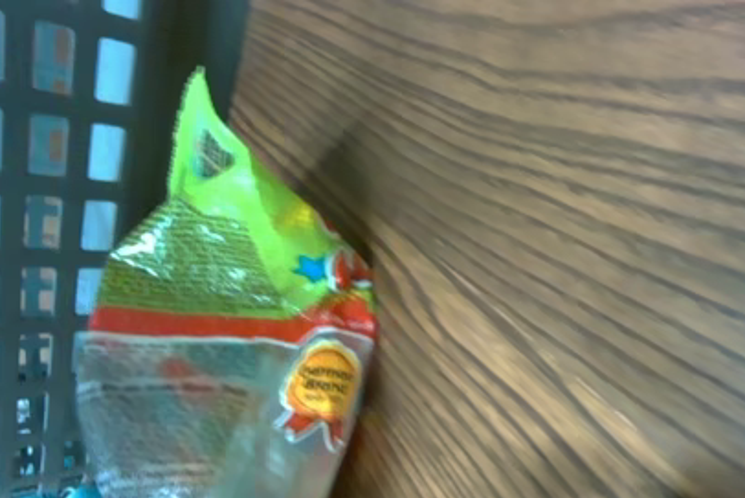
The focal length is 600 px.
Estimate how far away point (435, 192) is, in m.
0.160
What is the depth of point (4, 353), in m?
0.286
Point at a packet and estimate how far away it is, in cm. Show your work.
Location: (226, 346)
Endpoints: (94, 314), (357, 408)
Apparent size = sqrt((357 - 94)^2 + (408 - 314)^2) = 279 px
Physical size: about 8.3 cm
Distance from the camera = focal length * physical size / apparent size = 600 * 8.3 / 279 = 17.8 cm
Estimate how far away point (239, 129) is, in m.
0.282
